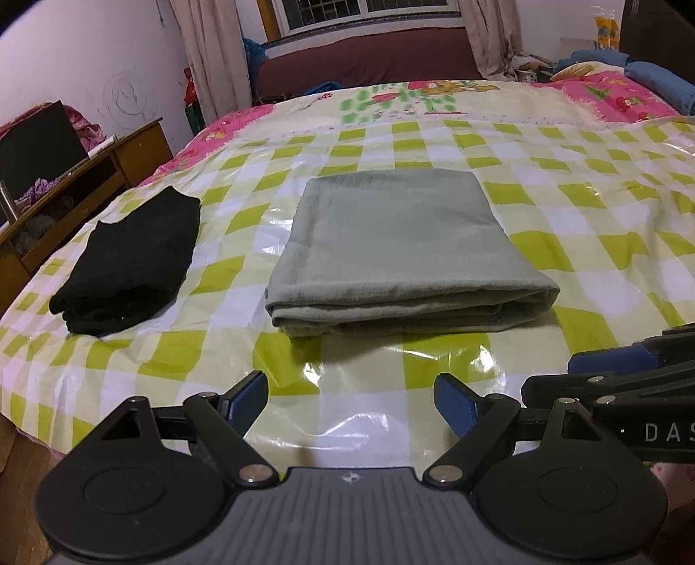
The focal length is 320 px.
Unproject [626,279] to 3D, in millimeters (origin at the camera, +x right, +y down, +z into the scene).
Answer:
(262, -20, 222)

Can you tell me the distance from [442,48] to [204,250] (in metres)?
2.173

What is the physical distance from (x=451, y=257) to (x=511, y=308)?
0.203 feet

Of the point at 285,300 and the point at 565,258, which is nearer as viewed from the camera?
the point at 285,300

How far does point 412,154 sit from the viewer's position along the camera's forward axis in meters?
0.481

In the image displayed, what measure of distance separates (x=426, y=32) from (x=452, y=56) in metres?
0.253

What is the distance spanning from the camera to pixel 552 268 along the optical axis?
9.73 inches

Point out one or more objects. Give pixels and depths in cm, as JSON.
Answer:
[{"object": "checked plastic sheet", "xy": [608, 244], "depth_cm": 25.7}, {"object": "folded grey-green pants", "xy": [404, 248], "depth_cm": 25.7}, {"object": "folded black garment", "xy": [130, 261], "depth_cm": 32.6}]

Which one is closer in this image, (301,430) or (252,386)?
(252,386)

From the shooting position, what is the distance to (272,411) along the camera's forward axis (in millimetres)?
203

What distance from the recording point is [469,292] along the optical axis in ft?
0.622

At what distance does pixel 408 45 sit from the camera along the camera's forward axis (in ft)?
5.409

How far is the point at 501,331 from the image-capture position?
0.637ft

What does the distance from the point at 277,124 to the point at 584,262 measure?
2.713 feet

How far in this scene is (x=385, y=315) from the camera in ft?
0.638

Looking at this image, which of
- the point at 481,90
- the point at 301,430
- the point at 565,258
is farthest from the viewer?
the point at 481,90

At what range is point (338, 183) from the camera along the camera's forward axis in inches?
13.03

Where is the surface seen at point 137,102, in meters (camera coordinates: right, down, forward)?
(-1.453, -1.361, 1.559)
